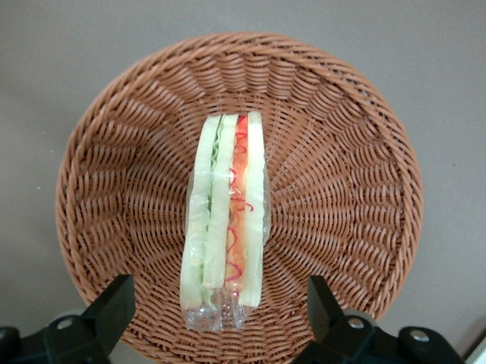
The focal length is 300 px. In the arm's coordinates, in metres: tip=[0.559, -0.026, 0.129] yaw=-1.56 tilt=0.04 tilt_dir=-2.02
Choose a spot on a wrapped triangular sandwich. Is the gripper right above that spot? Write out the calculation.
Wrapped triangular sandwich: pixel (225, 220)
Spot straight below the gripper: (223, 277)
Offset right in the picture ≈ 0.001 m
Offset up in the picture ≈ 0.027 m
Picture right, in the arm's axes = (cos(yaw), sin(yaw)) = (cos(-1.56), sin(-1.56)) = (0.011, -1.000)
Picture up, in the arm's axes = (-sin(yaw), cos(yaw)) = (1.000, 0.011)
Move = offset right × picture right + offset up × picture up = 0.001 × (0.011, -1.000) + 0.027 × (1.000, 0.011) = (0.027, -0.001) m
New position = tip + move = (0.559, -0.026) + (0.027, -0.001) = (0.586, -0.027) m
Distance to move = √(0.027² + (-0.001)²) = 0.027 m
Lined up (within 0.02 m)? 0.027 ≥ 0.02, so no
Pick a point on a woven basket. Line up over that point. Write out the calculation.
Woven basket: pixel (342, 174)
Spot straight below the gripper: (223, 277)
Offset right in the picture ≈ 0.107 m
Offset up in the picture ≈ 0.042 m
Picture right, in the arm's axes = (cos(yaw), sin(yaw)) = (cos(-1.56), sin(-1.56)) = (0.011, -1.000)
Picture up, in the arm's axes = (-sin(yaw), cos(yaw)) = (1.000, 0.011)
Move = offset right × picture right + offset up × picture up = 0.107 × (0.011, -1.000) + 0.042 × (1.000, 0.011) = (0.043, -0.107) m
New position = tip + move = (0.559, -0.026) + (0.043, -0.107) = (0.602, -0.133) m
Distance to move = √(0.043² + (-0.107)²) = 0.115 m
Already lined up (within 0.02 m)? 0.115 ≥ 0.02, so no
